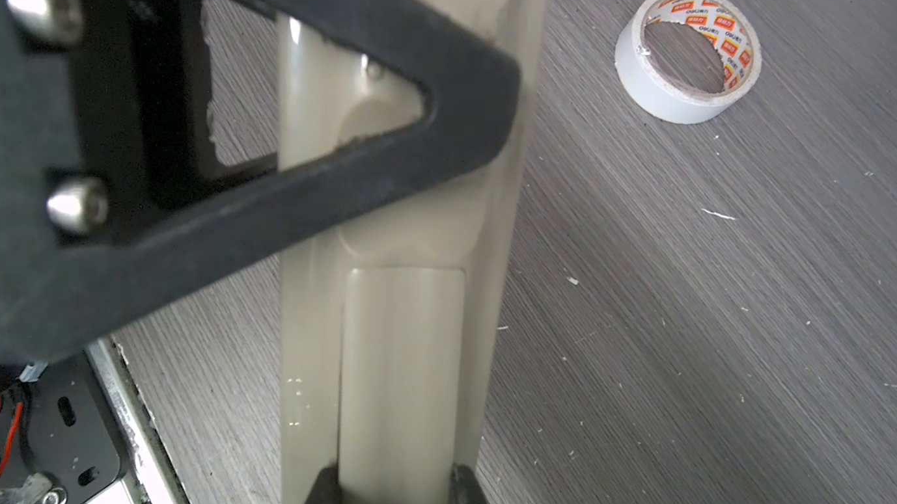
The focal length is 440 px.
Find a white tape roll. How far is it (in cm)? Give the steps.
Position in the image: (693, 8)
Endpoints: (642, 108), (731, 6)
Span in pixels = √((731 - 642)² + (108 - 6)²) = 135 px
Real span ≈ 9.7 cm
Depth = focal length · real span / span in pixels = 440 · 9.7 / 135 = 31.6 cm
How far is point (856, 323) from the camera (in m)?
0.29
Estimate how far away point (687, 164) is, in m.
0.31
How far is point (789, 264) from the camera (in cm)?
29.8
